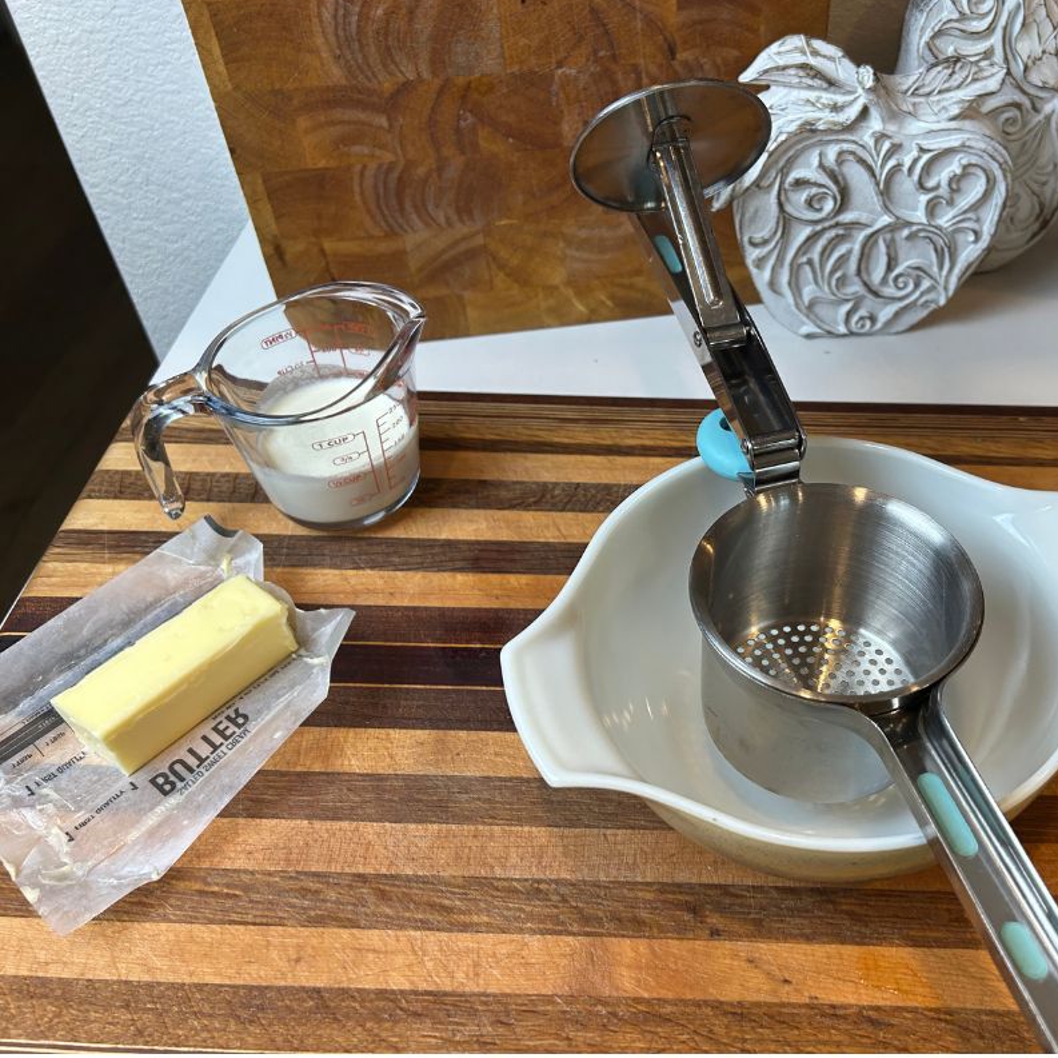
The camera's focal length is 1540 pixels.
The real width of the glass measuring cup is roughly 10.6 cm.
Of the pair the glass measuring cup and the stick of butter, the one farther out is the glass measuring cup.
